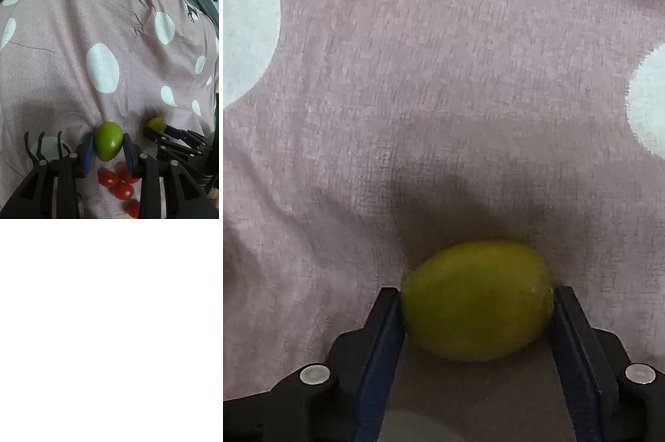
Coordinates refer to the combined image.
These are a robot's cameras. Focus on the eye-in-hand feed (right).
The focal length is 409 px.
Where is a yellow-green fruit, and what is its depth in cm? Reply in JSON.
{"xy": [478, 300], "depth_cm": 10.2}
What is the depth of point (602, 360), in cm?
8.2
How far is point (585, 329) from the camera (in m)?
0.093
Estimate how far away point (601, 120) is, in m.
0.133
